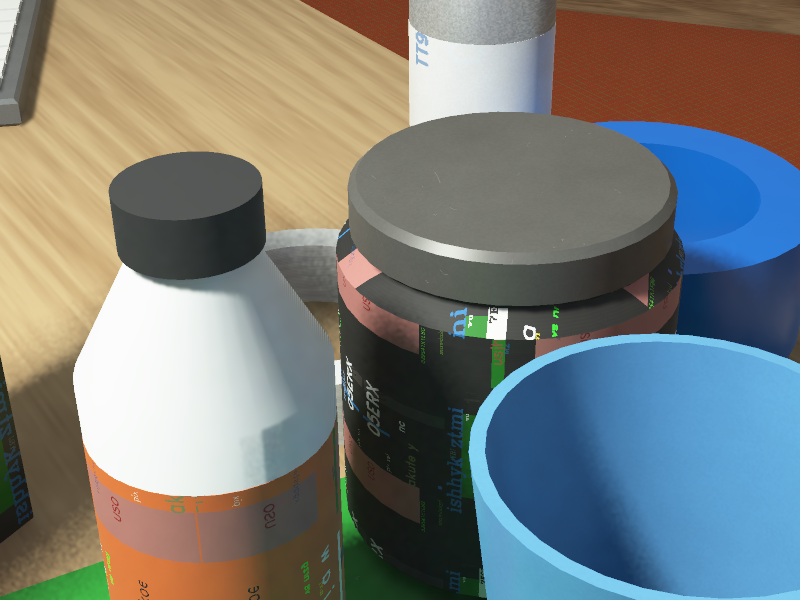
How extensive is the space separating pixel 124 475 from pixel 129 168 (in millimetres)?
62

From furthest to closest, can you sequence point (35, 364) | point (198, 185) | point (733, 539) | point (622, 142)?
1. point (35, 364)
2. point (622, 142)
3. point (733, 539)
4. point (198, 185)

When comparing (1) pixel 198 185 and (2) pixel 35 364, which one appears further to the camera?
(2) pixel 35 364

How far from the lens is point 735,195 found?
47.2 centimetres

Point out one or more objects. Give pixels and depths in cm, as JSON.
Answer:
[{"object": "jar", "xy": [480, 299], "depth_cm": 30.3}]

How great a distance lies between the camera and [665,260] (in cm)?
32.5

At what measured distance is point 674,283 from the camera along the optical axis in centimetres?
32.2

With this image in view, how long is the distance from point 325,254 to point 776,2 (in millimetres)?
2521

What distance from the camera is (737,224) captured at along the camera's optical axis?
47.4cm

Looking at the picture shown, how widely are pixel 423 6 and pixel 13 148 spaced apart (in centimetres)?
23.3

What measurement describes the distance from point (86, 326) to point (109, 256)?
5.1 centimetres

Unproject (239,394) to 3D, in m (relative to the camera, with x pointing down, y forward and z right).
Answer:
(0.019, 0.259, -0.032)

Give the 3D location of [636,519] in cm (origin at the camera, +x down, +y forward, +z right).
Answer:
(4.9, 29.1, 5.2)

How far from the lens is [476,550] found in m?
0.34

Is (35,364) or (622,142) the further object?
(35,364)

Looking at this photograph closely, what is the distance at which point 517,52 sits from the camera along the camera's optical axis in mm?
472

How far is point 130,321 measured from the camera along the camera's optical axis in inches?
10.22

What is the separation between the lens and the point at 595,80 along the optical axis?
8.526 feet
